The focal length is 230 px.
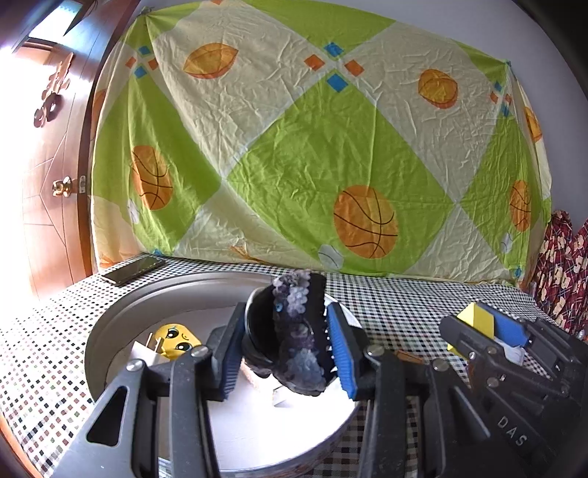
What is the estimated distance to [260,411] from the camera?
0.16 m

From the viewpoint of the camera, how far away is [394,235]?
461 mm

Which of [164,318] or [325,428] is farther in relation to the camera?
[164,318]

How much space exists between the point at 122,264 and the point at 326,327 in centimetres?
54.5

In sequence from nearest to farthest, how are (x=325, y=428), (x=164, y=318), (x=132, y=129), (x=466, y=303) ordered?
(x=325, y=428), (x=164, y=318), (x=466, y=303), (x=132, y=129)

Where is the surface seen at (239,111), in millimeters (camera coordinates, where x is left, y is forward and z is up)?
(103, 404, 297)

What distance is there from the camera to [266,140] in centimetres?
42.1

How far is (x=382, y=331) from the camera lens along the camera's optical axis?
0.984 ft

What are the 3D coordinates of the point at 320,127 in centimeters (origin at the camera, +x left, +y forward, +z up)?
(-6.8, 40.5, 25.4)

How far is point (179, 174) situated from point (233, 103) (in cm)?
20.0

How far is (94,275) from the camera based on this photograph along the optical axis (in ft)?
1.20

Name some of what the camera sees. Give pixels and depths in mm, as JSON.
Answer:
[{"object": "dark hair clip", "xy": [294, 331], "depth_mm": 105}, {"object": "metal tray", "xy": [110, 331], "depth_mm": 171}]

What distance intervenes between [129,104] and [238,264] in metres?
0.54

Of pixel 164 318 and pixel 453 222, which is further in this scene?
pixel 453 222

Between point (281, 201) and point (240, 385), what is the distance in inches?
14.27

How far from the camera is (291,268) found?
1.726 feet

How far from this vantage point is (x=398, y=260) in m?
0.48

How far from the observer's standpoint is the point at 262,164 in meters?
0.44
